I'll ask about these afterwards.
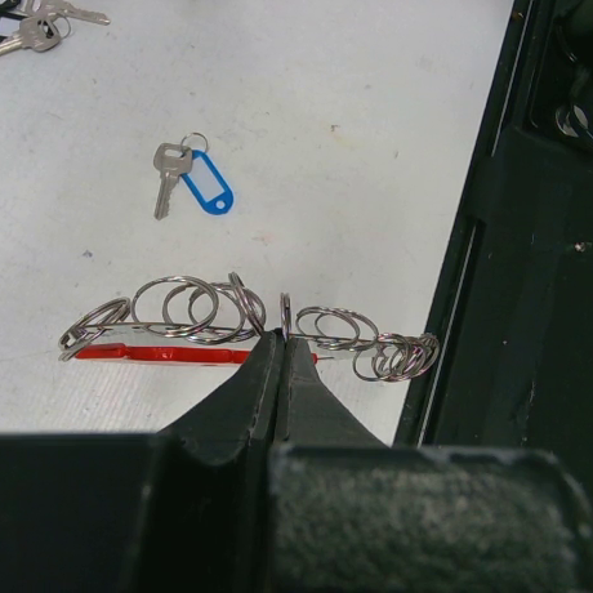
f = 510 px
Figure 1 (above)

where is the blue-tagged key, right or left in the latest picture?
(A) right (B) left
B
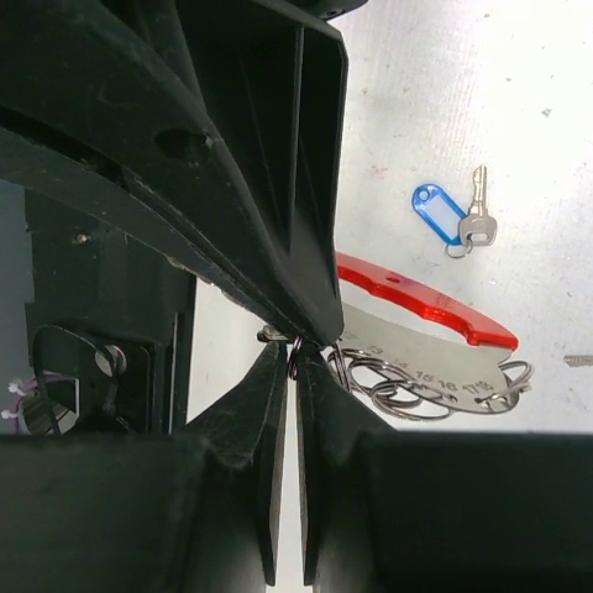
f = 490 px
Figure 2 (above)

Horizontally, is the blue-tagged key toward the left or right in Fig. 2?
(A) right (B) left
A
